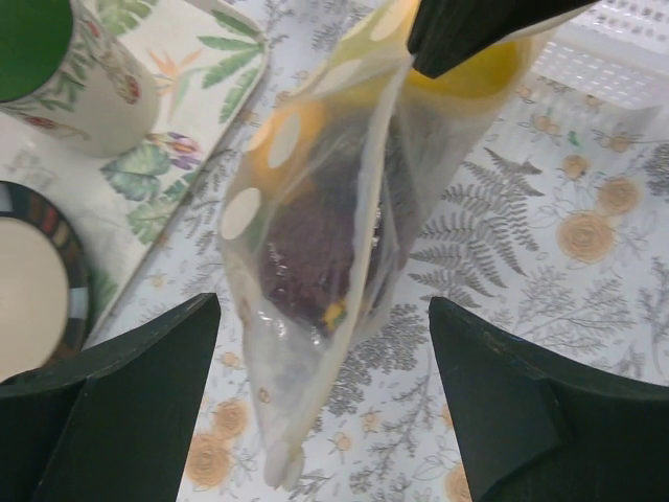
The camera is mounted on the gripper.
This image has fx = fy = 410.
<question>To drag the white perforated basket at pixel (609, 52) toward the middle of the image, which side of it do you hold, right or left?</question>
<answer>Left</answer>
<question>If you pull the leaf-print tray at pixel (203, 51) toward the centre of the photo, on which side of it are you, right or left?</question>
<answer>Right</answer>
